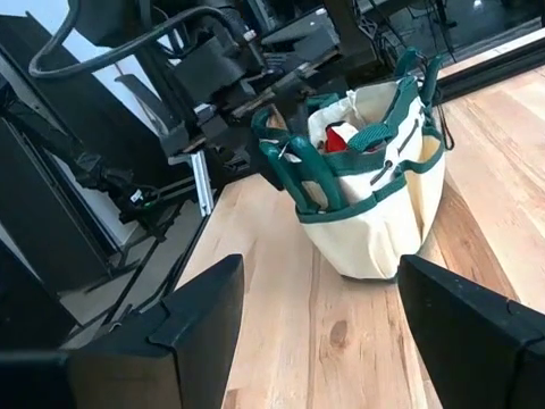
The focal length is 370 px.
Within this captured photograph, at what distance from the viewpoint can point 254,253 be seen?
508 mm

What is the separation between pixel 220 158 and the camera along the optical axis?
75.9 centimetres

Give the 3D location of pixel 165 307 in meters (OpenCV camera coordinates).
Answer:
(-0.021, 0.020, 0.074)

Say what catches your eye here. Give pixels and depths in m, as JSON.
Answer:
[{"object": "gardening bag", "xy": [377, 183], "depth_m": 0.299}, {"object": "green carry handles", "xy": [315, 170], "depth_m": 0.298}]

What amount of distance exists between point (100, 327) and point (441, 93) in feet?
7.248

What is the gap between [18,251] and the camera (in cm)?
260.5

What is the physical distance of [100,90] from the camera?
2914 mm

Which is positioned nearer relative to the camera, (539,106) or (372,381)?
(372,381)

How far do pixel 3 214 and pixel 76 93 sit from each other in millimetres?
950

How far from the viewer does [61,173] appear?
101.33 inches

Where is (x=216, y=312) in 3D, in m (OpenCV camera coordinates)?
(-0.012, 0.023, 0.078)

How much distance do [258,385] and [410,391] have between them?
0.134 meters

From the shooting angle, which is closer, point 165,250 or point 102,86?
point 165,250

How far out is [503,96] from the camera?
0.548 m

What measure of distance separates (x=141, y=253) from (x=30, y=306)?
0.885m

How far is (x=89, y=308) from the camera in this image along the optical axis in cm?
245.1

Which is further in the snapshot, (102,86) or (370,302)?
(102,86)

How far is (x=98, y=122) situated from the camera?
9.017 ft
